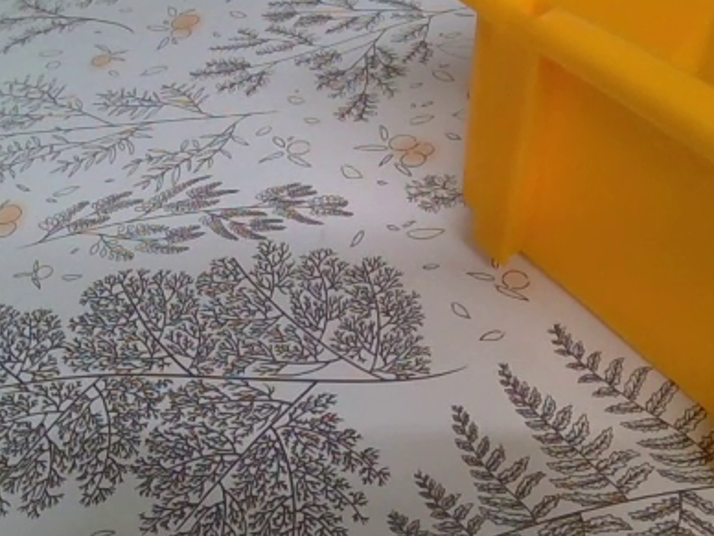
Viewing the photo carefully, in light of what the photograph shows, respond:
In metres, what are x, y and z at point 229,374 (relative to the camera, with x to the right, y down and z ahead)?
(-0.036, 0.030, 0.196)

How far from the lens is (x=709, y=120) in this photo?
0.432ft

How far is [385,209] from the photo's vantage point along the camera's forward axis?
237 millimetres

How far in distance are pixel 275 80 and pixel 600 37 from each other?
168mm

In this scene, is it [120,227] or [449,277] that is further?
[120,227]

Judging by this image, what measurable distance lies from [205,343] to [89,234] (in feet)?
0.223

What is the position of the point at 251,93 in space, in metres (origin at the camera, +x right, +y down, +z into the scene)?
(-0.043, -0.069, 0.288)

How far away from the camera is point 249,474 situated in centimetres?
17.5

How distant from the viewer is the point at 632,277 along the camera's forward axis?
179 mm

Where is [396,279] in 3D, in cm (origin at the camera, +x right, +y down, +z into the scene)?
(1.1, 0.4, 21.6)

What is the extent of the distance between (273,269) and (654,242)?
0.354 ft

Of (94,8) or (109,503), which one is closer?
(109,503)

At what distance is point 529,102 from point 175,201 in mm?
127

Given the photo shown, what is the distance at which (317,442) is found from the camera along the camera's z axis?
180 millimetres

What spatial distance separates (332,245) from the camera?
0.227 meters

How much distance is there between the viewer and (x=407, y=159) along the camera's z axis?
253 mm

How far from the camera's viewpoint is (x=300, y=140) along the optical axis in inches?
10.39

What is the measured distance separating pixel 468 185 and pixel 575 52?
6.6 centimetres

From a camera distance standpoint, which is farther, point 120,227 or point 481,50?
point 120,227

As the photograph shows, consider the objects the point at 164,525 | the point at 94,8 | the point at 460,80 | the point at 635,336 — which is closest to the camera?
the point at 164,525

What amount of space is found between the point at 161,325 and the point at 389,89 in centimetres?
13.1

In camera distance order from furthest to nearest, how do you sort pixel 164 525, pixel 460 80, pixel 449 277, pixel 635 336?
pixel 460 80 > pixel 449 277 > pixel 635 336 > pixel 164 525

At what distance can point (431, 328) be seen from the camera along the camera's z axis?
0.203 m
